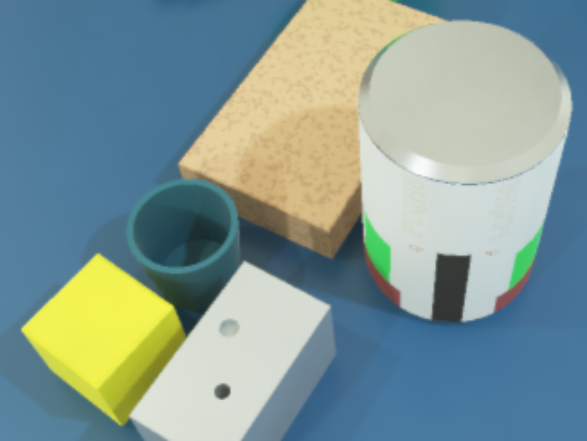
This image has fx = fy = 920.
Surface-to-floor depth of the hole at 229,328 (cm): 0.4
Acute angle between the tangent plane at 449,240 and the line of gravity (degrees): 0
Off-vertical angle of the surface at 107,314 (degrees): 90
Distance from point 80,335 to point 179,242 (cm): 7.6
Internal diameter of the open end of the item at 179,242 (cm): 4.0
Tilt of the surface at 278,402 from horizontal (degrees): 89
